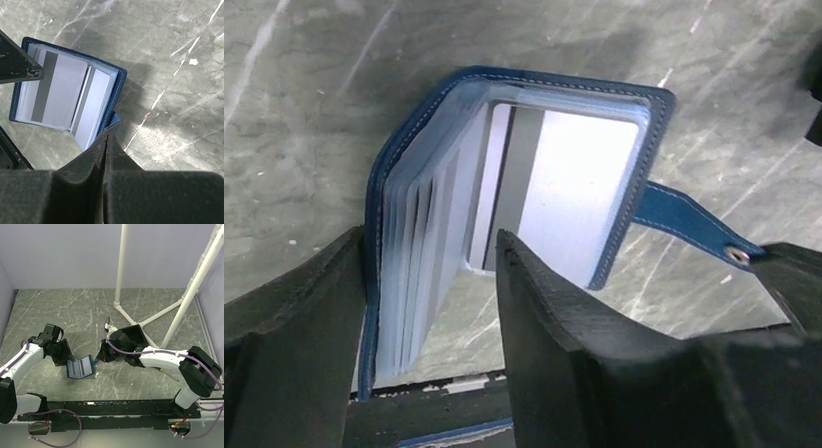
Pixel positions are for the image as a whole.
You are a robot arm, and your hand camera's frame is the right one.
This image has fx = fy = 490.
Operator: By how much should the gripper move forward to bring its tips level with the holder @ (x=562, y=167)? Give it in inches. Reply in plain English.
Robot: Along the tool axis, the holder @ (x=562, y=167) sits beyond the tool tip by 1.7 inches.
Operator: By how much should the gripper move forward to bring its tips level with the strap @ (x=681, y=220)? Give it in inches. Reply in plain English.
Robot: Along the tool axis, the strap @ (x=681, y=220) sits beyond the tool tip by 1.4 inches.
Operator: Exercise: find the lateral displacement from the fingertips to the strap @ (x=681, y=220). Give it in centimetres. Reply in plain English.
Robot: The side-to-side move that centers the gripper on the strap @ (x=681, y=220) is 10.1 centimetres to the right.
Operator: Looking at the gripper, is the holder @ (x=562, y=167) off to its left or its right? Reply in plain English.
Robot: From the hand's current position, the holder @ (x=562, y=167) is to the right.
